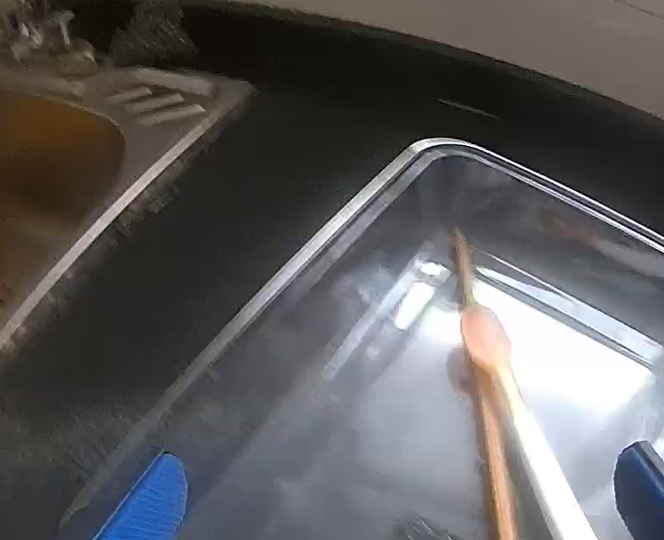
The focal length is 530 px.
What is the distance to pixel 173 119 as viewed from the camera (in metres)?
0.35

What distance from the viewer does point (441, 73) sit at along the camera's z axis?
37.0cm

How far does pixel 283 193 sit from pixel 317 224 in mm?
34

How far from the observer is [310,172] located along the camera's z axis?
32.4 cm

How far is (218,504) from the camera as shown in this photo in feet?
0.63

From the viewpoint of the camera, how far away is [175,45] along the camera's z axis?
38.3 centimetres

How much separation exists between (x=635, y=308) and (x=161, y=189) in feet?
0.92

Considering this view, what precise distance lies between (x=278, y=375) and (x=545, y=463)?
11.8 centimetres

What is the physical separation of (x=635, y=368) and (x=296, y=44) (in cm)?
34.4

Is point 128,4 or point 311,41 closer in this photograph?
point 311,41

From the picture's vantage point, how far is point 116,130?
36.4cm

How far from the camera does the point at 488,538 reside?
180 millimetres

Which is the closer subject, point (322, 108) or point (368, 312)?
point (368, 312)

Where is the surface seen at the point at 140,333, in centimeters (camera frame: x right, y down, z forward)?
(-9.4, 3.0, 24.5)

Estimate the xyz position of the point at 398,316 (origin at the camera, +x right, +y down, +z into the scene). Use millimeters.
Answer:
(32, 22, 250)

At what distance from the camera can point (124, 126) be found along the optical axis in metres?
0.36

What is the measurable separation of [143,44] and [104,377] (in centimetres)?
27.6

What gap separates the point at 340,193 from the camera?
0.31 m

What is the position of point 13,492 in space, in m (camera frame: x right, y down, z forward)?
(-0.144, 0.094, 0.189)

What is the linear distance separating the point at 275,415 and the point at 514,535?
11.0 cm

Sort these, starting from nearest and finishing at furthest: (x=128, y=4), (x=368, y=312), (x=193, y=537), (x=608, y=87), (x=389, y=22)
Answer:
1. (x=193, y=537)
2. (x=368, y=312)
3. (x=608, y=87)
4. (x=389, y=22)
5. (x=128, y=4)

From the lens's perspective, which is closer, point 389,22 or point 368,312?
point 368,312

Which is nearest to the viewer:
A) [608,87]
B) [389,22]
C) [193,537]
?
[193,537]
